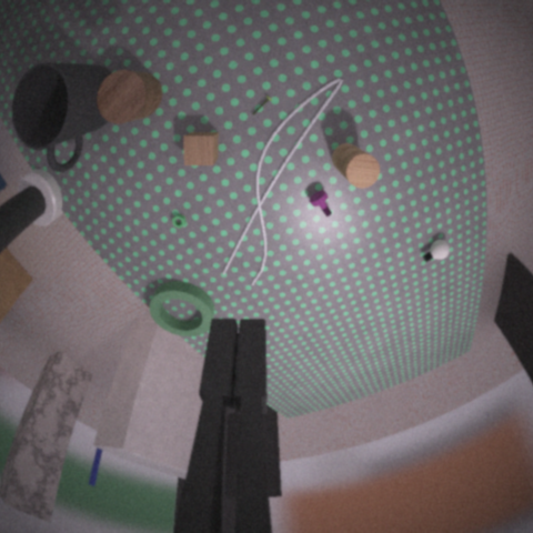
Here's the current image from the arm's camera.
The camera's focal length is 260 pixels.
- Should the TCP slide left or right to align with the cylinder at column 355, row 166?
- right
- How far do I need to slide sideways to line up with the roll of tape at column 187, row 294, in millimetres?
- 107 mm to the left
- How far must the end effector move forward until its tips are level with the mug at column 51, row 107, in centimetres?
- 20.4 cm
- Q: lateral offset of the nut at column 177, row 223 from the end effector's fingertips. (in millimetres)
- 105 mm to the left
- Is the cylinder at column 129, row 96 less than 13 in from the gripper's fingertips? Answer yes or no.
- yes
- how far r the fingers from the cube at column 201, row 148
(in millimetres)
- 214 mm
